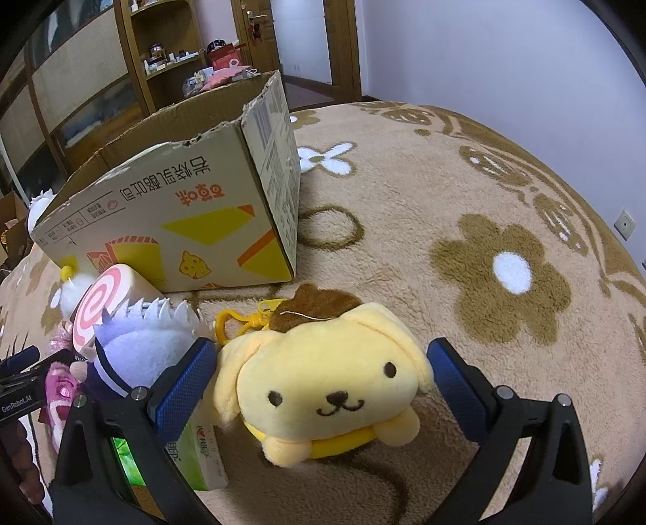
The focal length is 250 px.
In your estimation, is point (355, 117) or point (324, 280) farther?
point (355, 117)

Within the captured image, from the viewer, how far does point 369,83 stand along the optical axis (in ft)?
5.510

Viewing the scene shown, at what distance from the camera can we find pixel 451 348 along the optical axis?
8.9 centimetres

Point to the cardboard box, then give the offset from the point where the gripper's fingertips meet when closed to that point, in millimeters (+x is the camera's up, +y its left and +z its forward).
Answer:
(194, 218), offset (63, 69, -11)

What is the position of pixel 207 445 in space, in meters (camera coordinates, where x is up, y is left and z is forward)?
(-0.093, 0.061, 0.096)

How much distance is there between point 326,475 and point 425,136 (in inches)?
14.53

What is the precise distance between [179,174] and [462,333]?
0.177m

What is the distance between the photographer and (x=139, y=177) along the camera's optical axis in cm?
9.1

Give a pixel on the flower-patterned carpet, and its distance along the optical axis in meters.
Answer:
(501,275), 0.146 meters

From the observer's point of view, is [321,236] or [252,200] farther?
[321,236]

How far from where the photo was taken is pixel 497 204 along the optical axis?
18.9 centimetres

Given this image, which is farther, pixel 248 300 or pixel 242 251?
pixel 248 300

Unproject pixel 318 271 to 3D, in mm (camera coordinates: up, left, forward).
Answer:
(-2, 3, 169)

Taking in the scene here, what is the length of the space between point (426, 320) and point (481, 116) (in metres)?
1.339

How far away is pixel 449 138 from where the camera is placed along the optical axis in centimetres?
28.3

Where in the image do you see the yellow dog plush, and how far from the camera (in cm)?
(323,380), 8.2 cm

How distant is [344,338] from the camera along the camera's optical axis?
9.3 centimetres

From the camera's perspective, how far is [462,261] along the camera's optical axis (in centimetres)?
15.8

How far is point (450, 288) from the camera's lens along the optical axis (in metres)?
0.150

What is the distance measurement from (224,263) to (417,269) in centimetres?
12.6
